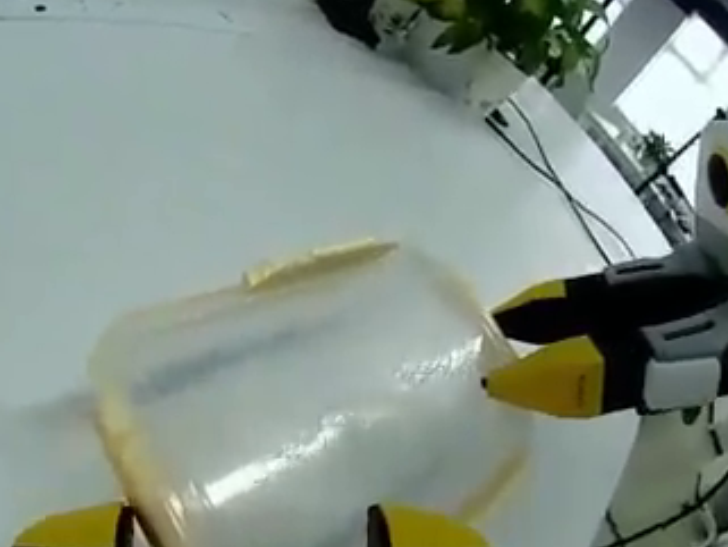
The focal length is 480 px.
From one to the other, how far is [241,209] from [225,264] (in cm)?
4.8

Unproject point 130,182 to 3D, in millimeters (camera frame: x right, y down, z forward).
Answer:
(-129, -52, 243)

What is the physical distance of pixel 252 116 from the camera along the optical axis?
1.167ft

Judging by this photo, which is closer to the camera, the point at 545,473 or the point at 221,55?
the point at 545,473

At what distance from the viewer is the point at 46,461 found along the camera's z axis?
13.8 cm

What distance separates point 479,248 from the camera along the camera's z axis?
0.443 metres

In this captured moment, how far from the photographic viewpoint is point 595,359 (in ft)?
0.530

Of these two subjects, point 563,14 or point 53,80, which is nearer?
point 53,80

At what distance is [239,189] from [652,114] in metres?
5.220

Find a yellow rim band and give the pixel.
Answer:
(139, 486)

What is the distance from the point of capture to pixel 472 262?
0.420 meters

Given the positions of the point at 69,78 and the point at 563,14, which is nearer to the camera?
the point at 69,78

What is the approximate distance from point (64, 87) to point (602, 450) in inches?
20.68

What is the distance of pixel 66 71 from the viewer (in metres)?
0.266

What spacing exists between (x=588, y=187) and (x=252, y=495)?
104.2cm

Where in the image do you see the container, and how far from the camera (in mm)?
(298,430), 147 mm

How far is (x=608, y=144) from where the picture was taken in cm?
279.9

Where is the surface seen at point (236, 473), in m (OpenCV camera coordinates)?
(-0.035, 0.058, 0.128)

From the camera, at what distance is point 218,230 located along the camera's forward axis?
0.262 metres
